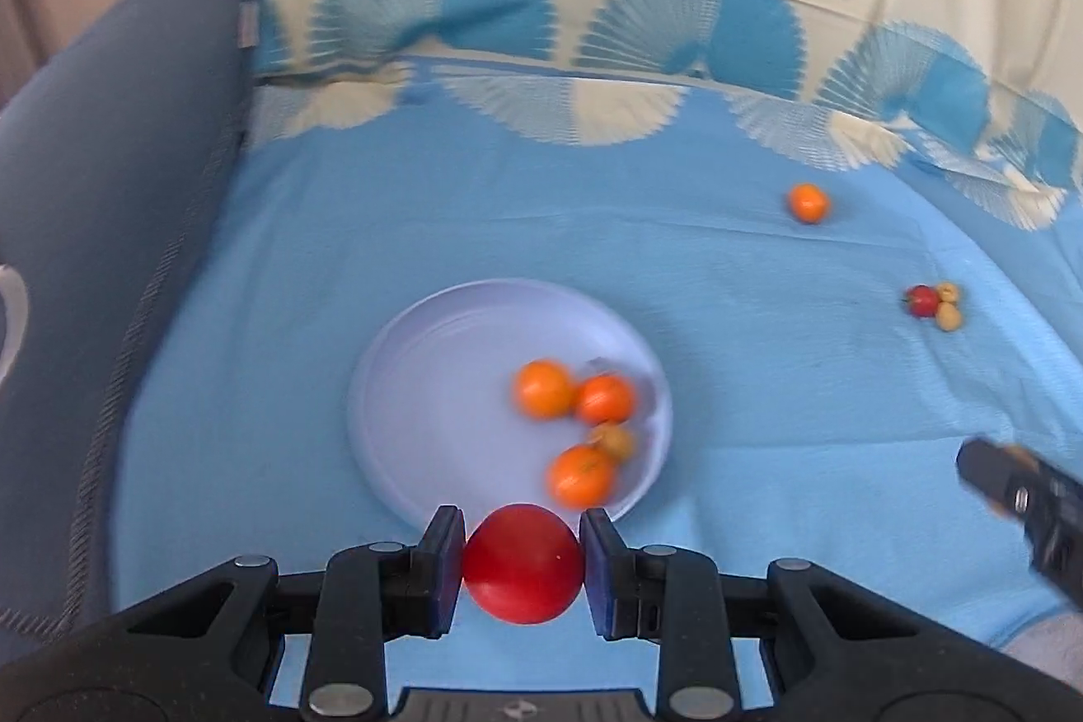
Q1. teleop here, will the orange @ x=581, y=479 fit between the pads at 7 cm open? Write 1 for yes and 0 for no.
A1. 1

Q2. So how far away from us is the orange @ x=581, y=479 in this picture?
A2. approx. 345 mm

